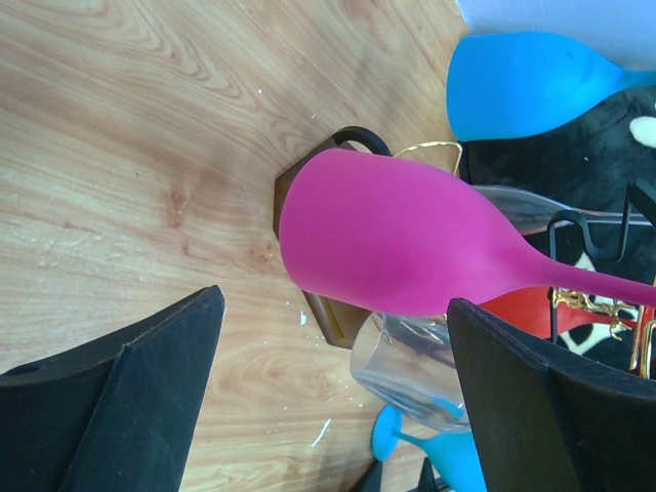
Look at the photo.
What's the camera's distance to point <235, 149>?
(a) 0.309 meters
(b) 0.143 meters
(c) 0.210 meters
a
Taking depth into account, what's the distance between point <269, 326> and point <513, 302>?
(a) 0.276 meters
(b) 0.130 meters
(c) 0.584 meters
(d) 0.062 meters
a
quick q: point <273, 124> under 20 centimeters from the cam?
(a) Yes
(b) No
b
